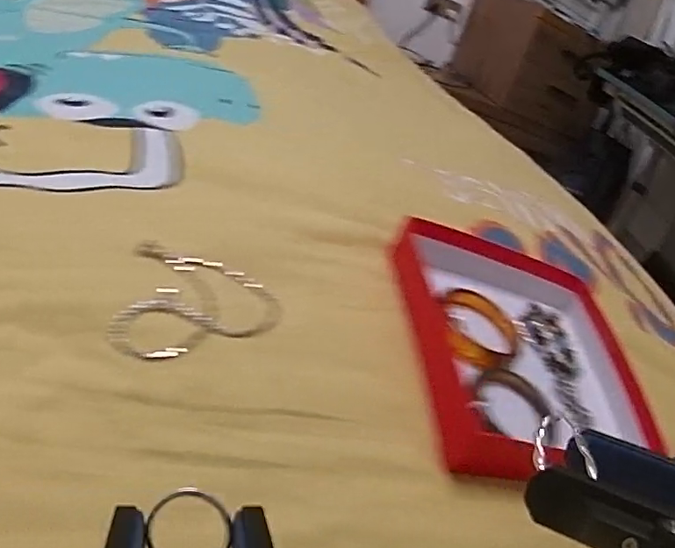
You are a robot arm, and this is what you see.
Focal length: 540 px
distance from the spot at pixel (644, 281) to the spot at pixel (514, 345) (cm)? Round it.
Approximately 46 cm
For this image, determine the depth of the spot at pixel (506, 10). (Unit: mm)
Approximately 1788 mm
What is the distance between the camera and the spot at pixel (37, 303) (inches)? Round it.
Approximately 11 in
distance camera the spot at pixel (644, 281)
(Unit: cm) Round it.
Approximately 72 cm
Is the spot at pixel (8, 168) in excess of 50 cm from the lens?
Nope
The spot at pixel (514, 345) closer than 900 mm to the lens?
Yep
